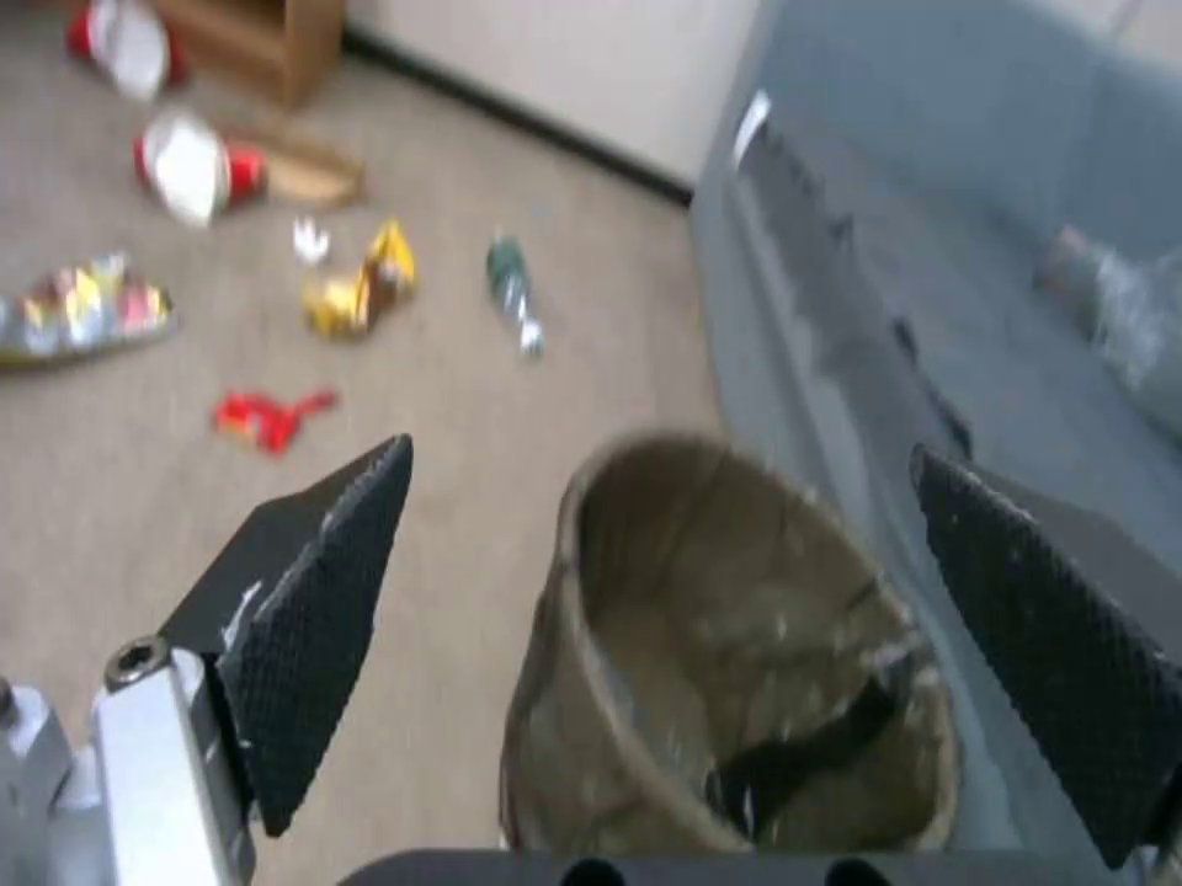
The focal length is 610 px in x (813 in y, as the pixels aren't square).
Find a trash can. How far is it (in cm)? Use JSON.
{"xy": [733, 687], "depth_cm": 51.1}
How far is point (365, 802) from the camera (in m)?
0.457
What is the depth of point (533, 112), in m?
1.329
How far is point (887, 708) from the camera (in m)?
0.390
